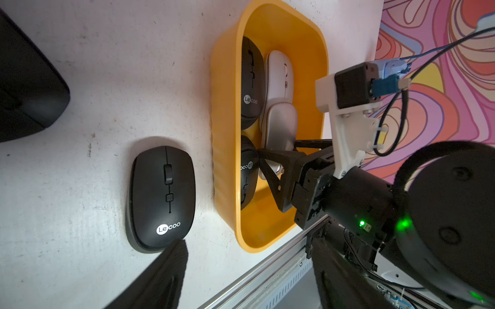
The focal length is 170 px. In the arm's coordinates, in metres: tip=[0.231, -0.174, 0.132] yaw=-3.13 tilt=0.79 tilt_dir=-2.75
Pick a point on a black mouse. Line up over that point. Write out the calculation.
Black mouse: pixel (162, 195)
Going straight down, the gripper lands at: (179, 194)
Error right in the picture: about -0.015 m
Error up in the picture: about 0.002 m
Picture right, in the arm's axes = (cos(yaw), sin(yaw)) = (cos(-3.13), sin(-3.13)) = (-1.000, -0.012)
Picture up, in the arm's axes = (-sin(yaw), cos(yaw)) = (0.012, -1.000)
Move = error right * picture right + error up * picture up = -0.015 * (-1.000, -0.012) + 0.002 * (0.012, -1.000) = (0.015, -0.002) m
New position = tip + move = (0.231, -0.174) + (0.015, -0.002) = (0.246, -0.176) m
Distance to move = sqrt(0.015^2 + (-0.002)^2) = 0.015 m
Lined up before moving (within 0.02 m)? 0.015 < 0.02, so yes
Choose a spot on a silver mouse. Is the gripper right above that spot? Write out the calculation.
Silver mouse: pixel (281, 125)
Going straight down, the gripper lands at: (179, 194)
Error right in the picture: about 0.144 m
Error up in the picture: about 0.053 m
Picture right, in the arm's axes = (cos(yaw), sin(yaw)) = (cos(-3.13), sin(-3.13)) = (-1.000, -0.012)
Picture up, in the arm's axes = (-sin(yaw), cos(yaw)) = (0.012, -1.000)
Move = error right * picture right + error up * picture up = 0.144 * (-1.000, -0.012) + 0.053 * (0.012, -1.000) = (-0.143, -0.055) m
New position = tip + move = (0.231, -0.174) + (-0.143, -0.055) = (0.088, -0.229) m
Distance to move = sqrt((-0.143)^2 + (-0.055)^2) = 0.153 m
Lined up (within 0.02 m)? 0.153 >= 0.02, so no
